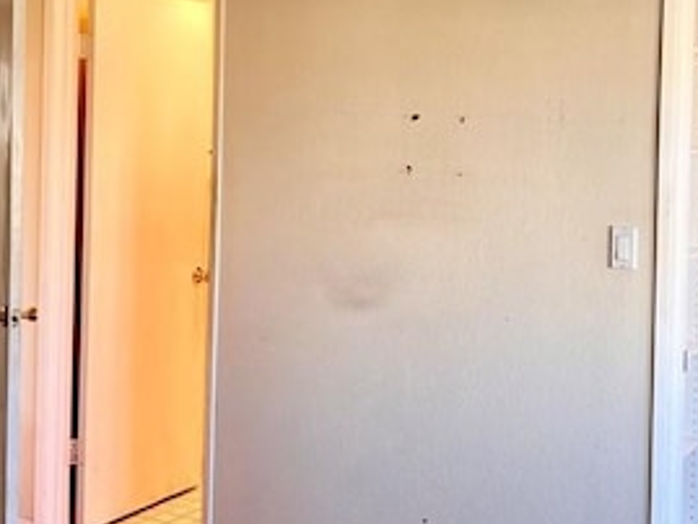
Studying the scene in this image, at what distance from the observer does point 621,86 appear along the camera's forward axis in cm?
308

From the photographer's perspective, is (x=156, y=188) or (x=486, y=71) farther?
(x=156, y=188)

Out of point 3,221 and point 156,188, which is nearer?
point 3,221

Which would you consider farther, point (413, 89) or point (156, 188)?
point (156, 188)

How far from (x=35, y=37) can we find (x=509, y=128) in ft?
6.01

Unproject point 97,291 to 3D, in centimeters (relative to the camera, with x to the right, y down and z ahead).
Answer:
(-91, 10, 442)

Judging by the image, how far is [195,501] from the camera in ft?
16.1

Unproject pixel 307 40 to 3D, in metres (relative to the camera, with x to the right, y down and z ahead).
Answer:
(-0.12, -0.66, 3.58)

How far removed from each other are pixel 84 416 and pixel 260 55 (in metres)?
1.57

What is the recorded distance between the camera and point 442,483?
3.48 m

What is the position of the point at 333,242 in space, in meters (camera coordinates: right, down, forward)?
(-0.04, -0.06, 3.59)

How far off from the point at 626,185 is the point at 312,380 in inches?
45.1

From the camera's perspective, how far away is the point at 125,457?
465cm

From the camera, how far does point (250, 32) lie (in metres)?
3.67

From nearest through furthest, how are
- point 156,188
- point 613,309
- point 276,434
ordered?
point 613,309 < point 276,434 < point 156,188

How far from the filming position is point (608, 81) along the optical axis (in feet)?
10.2

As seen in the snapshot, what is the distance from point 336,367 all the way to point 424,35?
1.01 metres

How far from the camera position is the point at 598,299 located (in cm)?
318

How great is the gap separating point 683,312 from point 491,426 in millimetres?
624

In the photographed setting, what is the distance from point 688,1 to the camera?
2994 mm

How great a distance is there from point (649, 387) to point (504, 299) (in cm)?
46

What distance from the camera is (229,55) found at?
372cm

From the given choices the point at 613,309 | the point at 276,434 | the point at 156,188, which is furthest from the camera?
the point at 156,188
